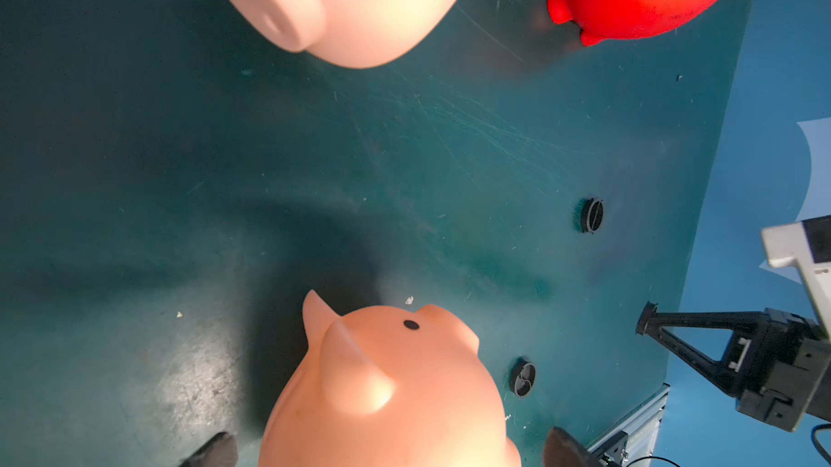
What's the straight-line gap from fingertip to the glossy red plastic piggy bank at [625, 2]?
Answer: 25.6 centimeters
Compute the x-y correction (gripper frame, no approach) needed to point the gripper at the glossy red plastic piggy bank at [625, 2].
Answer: 14.4 centimeters to the right, 13.0 centimeters up
